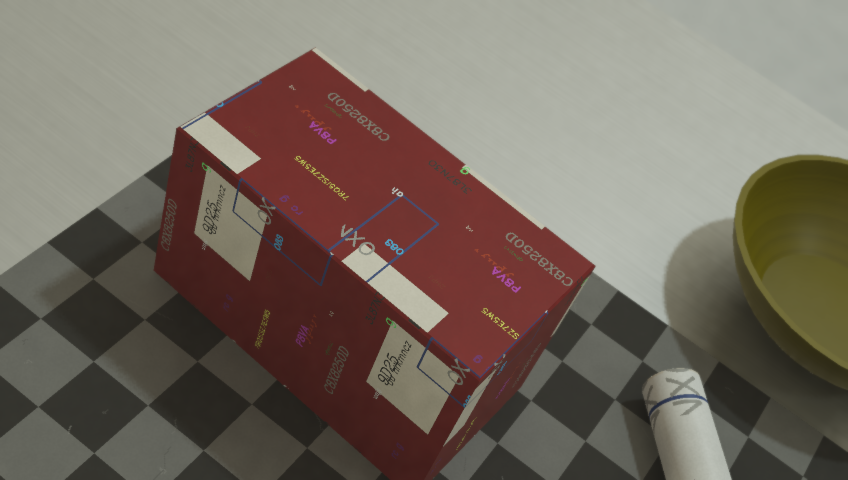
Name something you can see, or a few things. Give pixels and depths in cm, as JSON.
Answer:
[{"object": "box", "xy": [361, 263], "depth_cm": 33.3}]

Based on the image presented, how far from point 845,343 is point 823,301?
21 mm

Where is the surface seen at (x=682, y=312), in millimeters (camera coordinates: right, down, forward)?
(101, 28, 456)

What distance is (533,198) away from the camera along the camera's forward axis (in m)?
0.474

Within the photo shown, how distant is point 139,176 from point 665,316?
206 mm

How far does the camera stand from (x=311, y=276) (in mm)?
343

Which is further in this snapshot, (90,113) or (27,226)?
(90,113)

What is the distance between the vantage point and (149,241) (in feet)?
1.337

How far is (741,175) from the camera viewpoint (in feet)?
1.703

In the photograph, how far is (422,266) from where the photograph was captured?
33.8 cm

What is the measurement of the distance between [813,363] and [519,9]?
0.224 metres

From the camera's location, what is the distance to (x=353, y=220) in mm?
342

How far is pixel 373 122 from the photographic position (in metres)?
0.371

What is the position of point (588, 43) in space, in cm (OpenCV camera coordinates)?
(7.8, -9.3, 55.0)

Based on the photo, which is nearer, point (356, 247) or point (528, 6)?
point (356, 247)

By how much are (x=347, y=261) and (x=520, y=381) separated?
3.75 inches

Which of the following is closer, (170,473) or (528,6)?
(170,473)

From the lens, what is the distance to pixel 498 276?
34.4cm
